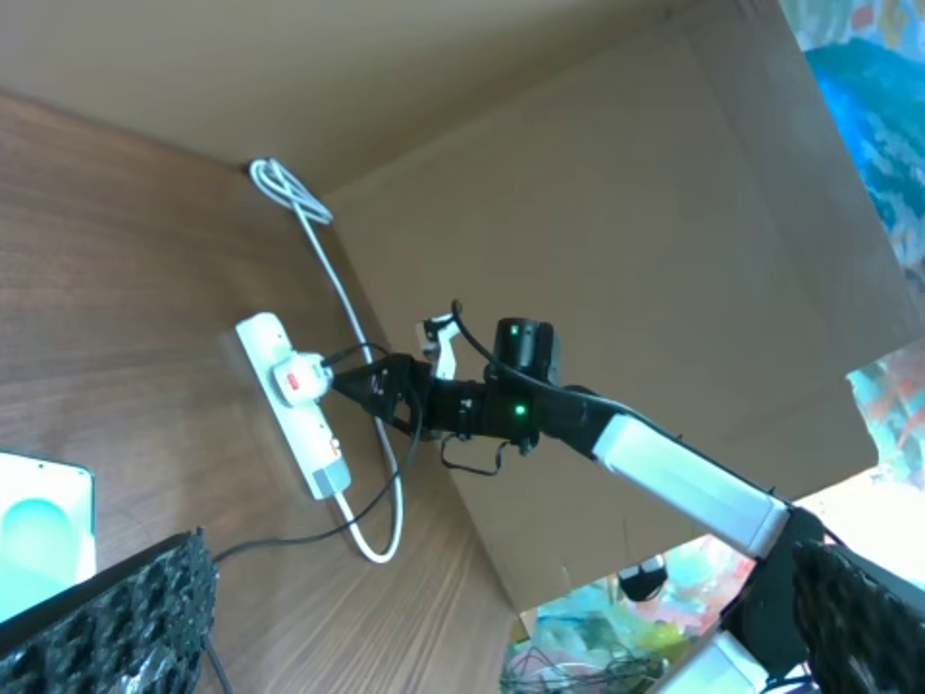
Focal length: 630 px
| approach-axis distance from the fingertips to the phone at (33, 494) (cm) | 21.1 |
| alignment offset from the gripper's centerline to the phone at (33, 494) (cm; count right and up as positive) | -27.8, -16.0 |
